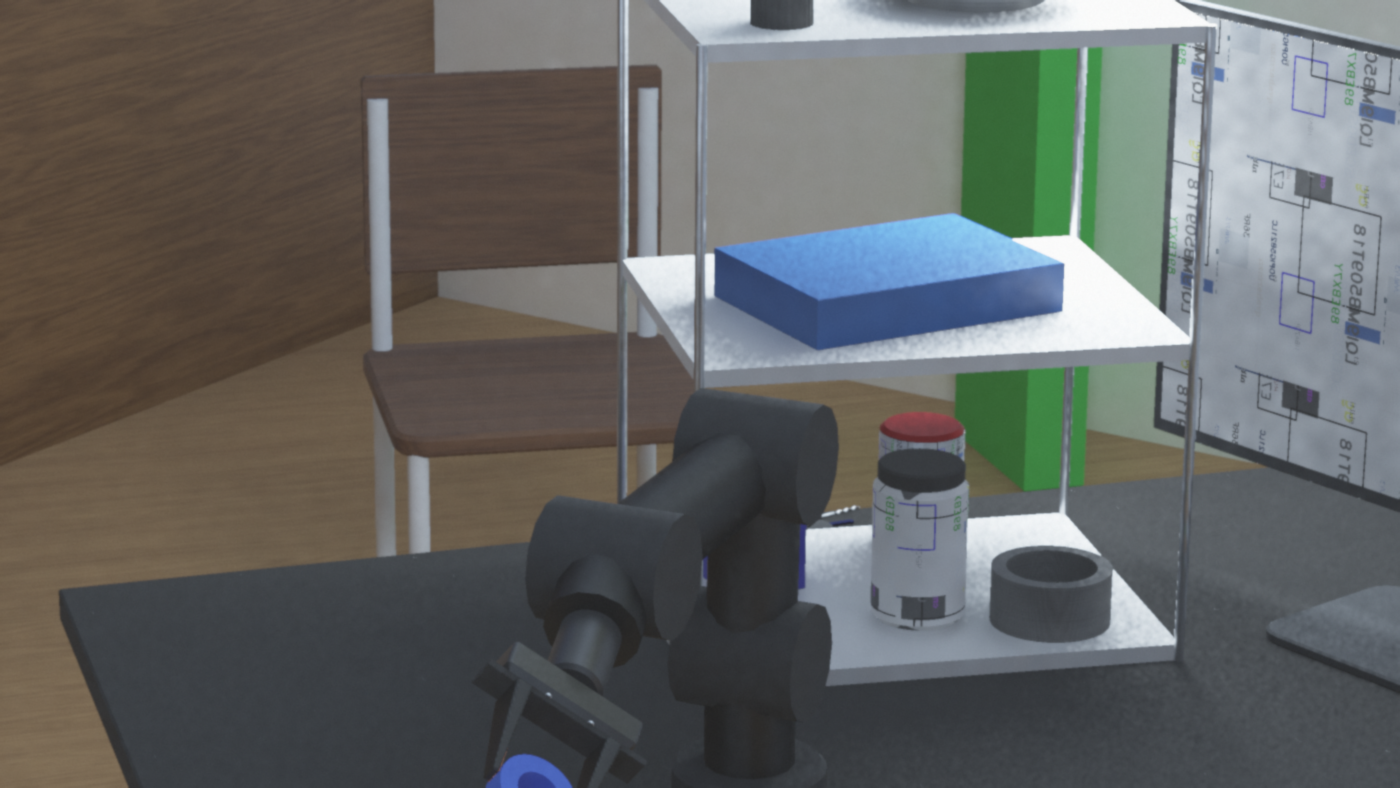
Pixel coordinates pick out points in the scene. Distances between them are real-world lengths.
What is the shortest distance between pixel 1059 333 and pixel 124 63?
3502mm

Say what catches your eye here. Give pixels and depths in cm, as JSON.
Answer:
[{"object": "box", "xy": [888, 281], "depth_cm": 296.4}]

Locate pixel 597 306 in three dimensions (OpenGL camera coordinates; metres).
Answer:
(-0.190, 0.162, -6.874)

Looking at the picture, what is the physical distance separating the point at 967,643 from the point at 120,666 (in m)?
0.689

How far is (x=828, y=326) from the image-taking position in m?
2.926

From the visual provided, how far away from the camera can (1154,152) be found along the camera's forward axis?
20.167 feet

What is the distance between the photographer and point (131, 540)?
5.800 metres

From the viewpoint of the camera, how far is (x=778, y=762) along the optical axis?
2.726m

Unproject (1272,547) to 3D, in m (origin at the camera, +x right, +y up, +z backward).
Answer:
(0.508, -0.136, -3.293)

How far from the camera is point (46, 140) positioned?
6082 mm

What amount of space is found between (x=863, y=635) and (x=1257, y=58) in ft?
1.895

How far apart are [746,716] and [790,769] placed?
0.062 metres

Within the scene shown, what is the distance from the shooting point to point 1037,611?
3030 millimetres

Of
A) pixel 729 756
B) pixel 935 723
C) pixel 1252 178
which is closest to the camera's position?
pixel 729 756

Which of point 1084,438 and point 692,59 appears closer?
point 1084,438

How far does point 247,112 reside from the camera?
255.99 inches

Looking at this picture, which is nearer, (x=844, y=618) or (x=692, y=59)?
(x=844, y=618)

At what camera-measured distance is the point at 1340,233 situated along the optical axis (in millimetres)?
3036
